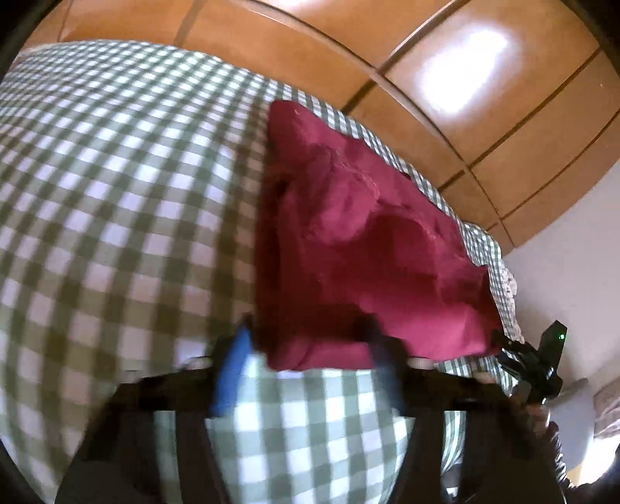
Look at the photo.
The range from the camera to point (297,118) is 23.5 centimeters.
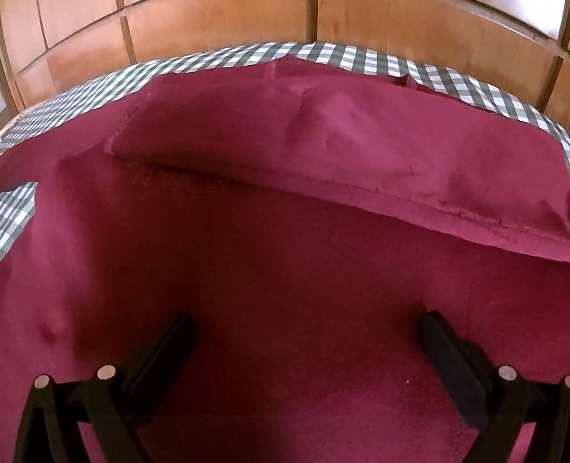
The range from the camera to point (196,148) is 16.1 centimeters.
